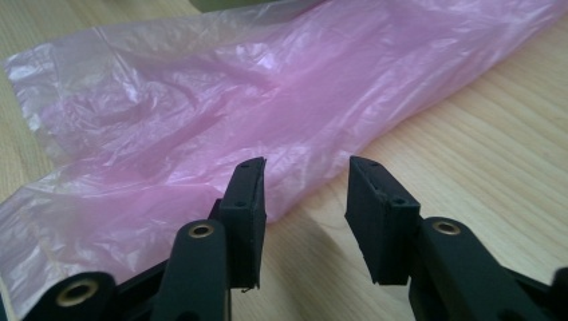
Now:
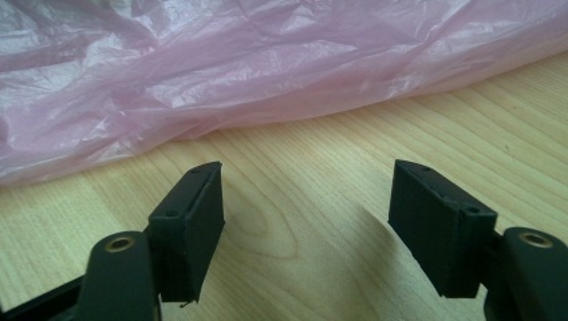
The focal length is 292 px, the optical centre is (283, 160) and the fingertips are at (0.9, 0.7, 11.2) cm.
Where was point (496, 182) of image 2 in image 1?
[532, 184]
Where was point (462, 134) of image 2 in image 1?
[501, 138]
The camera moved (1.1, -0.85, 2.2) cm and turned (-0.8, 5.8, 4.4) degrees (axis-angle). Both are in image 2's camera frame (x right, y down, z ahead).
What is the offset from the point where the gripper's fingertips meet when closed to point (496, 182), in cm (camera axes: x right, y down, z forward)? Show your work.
Match in image 1: (532, 184)
Lens distortion: small
With the camera's turn undone = (532, 184) rotated by (0.8, -5.8, -4.4) degrees = (486, 162)
Parallax in y = 162 − 182 = -20 px
Pixels from centre = 162 − 160 = 2 px
Depth = (focal length × move down − pixels from centre × move ahead) / parallax = (292 × (-0.85) − 2 × 2.2) / (-20) = (-248.2 − 4.4) / (-20) = -252.6 / (-20) = 12.6 cm
Right of the camera = (x − centre x) × depth / focal length = (496 − 283) × 12.6 / 292 = 9.2 cm
Down from the camera = (y − centre y) × depth / focal length = (182 − 160) × 12.6 / 292 = 0.9 cm
Offset = (right, down, depth) − fingertips = (9.2, 0.9, 12.6) − (0.9, 0.7, 11.2) = (8.3, 0.2, 1.4) cm
Between the fingers? no
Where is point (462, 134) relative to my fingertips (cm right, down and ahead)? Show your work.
Match in image 1: (501, 138)
Lens distortion: small
With the camera's turn undone = (501, 138) rotated by (0.8, -5.8, -4.4) degrees = (456, 121)
Parallax in y = 121 − 134 = -13 px
Pixels from centre = 121 − 160 = -39 px
Depth = (focal length × move down − pixels from centre × move ahead) / parallax = (292 × (-0.85) − (-39) × 2.2) / (-13) = (-248.2 − (-85.8)) / (-13) = -162.4 / (-13) = 12.5 cm
Right of the camera = (x − centre x) × depth / focal length = (462 − 283) × 12.5 / 292 = 7.7 cm
Down from the camera = (y − centre y) × depth / focal length = (134 − 160) × 12.5 / 292 = -1.1 cm
Offset = (right, down, depth) − fingertips = (7.7, -1.1, 12.5) − (0.9, 0.7, 11.2) = (6.8, -1.8, 1.3) cm
Between the fingers? no
